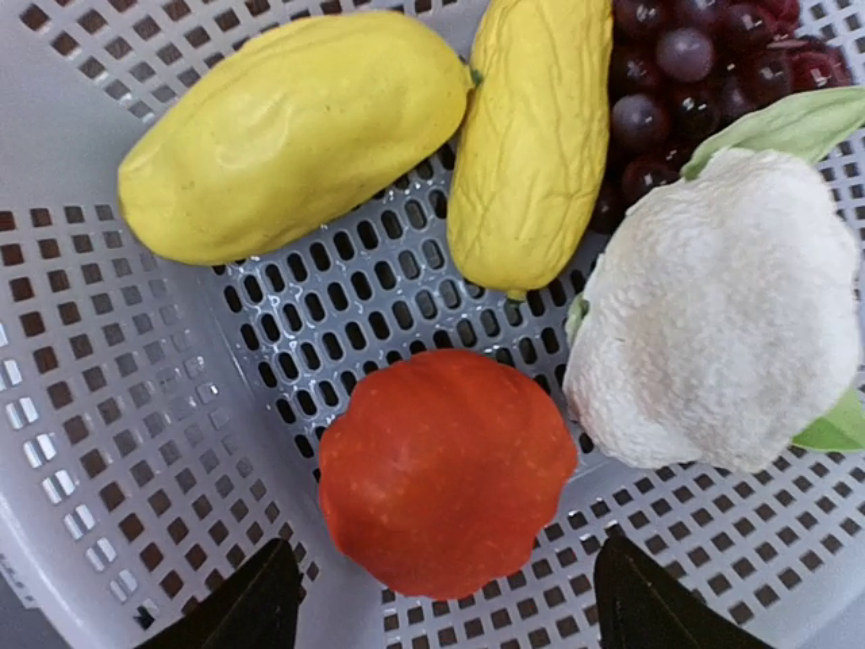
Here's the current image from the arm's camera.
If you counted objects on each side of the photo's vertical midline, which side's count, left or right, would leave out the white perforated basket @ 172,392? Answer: Right
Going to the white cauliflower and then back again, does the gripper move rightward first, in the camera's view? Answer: Yes
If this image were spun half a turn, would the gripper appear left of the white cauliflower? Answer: No
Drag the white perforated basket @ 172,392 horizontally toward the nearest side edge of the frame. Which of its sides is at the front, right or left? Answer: Left
